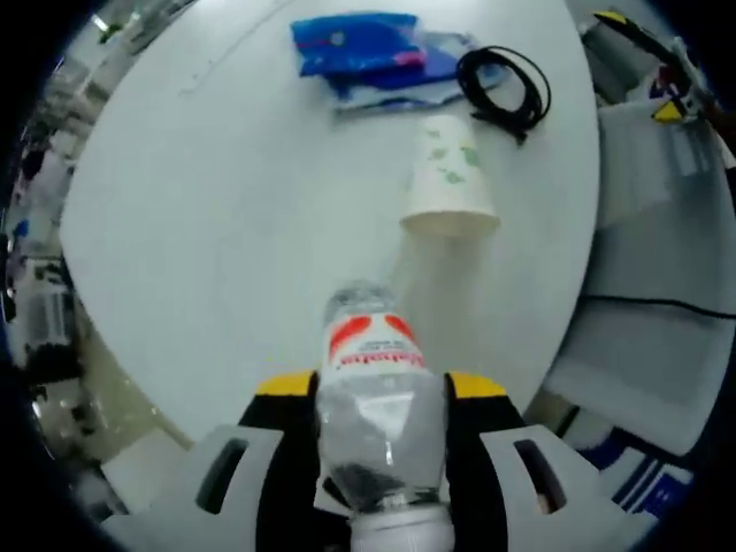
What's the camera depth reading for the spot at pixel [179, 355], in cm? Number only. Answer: 20
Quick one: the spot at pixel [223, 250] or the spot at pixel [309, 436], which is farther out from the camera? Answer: spot at pixel [223, 250]
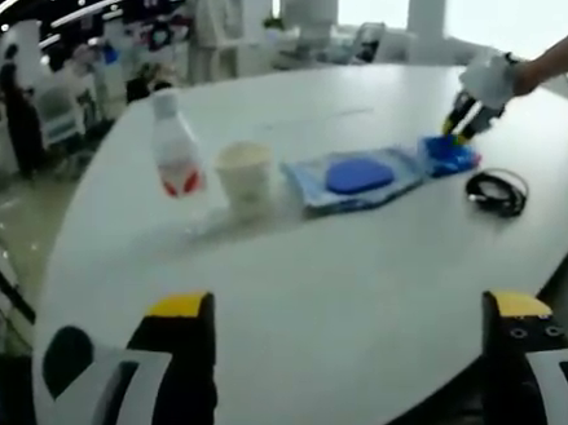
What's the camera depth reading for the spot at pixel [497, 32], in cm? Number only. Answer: 153
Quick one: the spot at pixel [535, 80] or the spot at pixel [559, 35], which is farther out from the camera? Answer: spot at pixel [559, 35]
